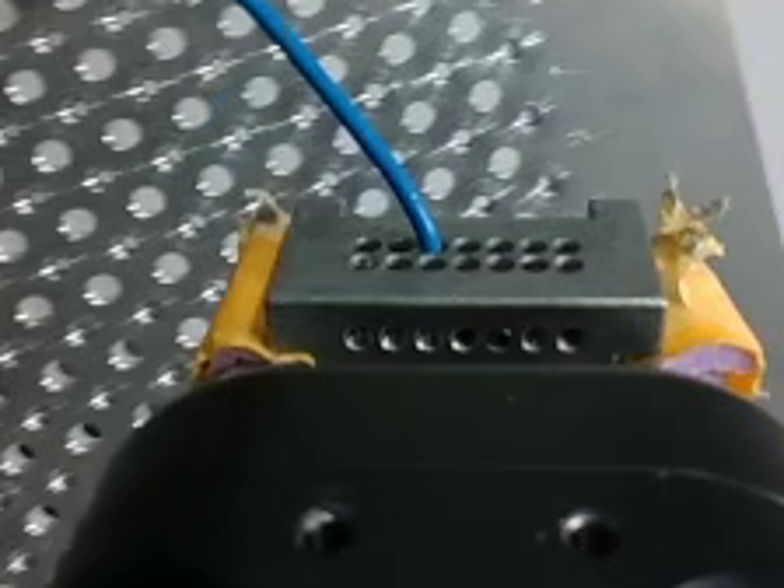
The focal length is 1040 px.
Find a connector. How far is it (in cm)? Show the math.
Location: (460, 309)
Opposite edges: (270, 285), (659, 281)
Size in the image = sqrt((659 - 270)^2 + (285 - 281)^2) = 389 px
Physical size: about 4.4 cm
Depth = focal length * physical size / size in the image = 1040 * 4.4 / 389 = 11.8 cm
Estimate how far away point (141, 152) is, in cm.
29.1
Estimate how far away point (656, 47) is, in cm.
29.5
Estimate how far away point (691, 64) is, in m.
0.297
